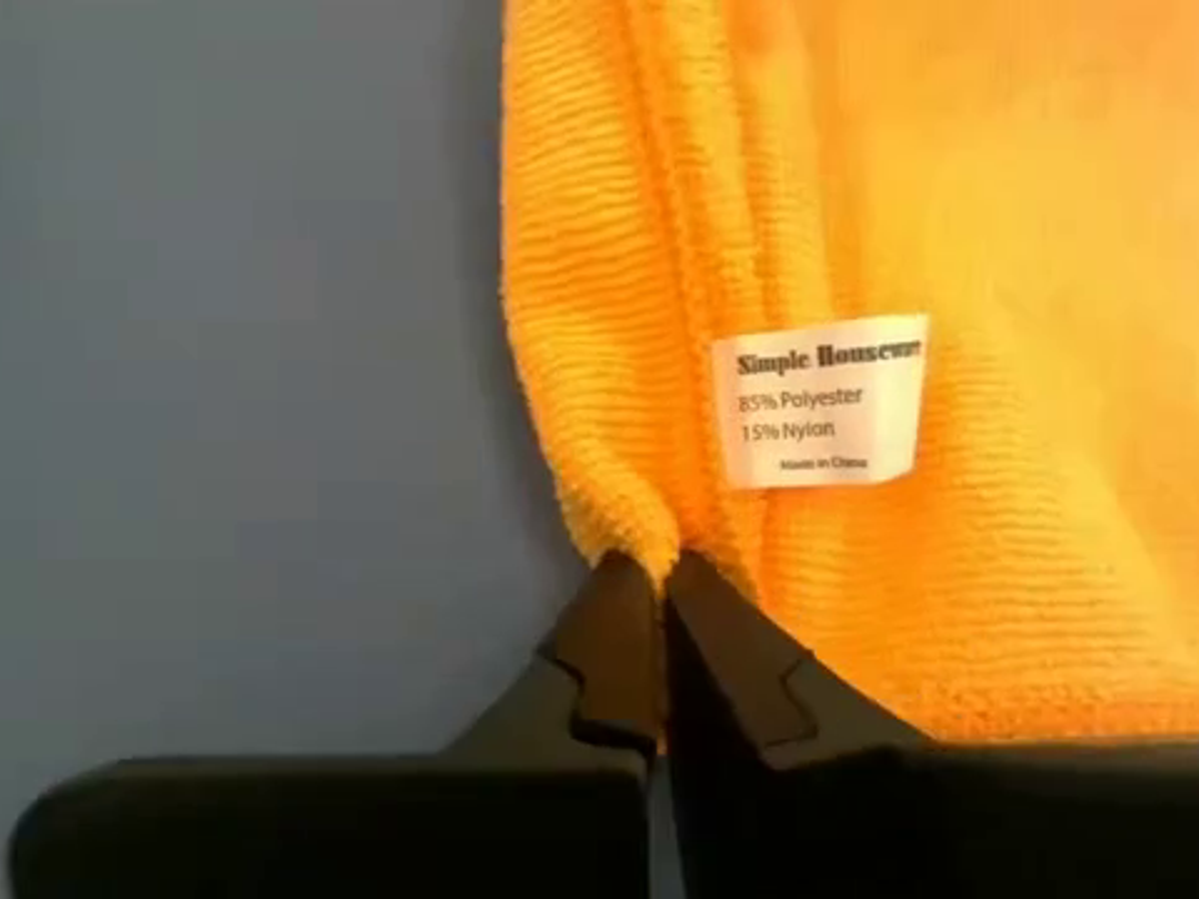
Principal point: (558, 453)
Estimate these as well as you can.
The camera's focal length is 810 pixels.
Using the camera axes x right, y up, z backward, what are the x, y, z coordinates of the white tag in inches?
1.4, 0.2, -4.1
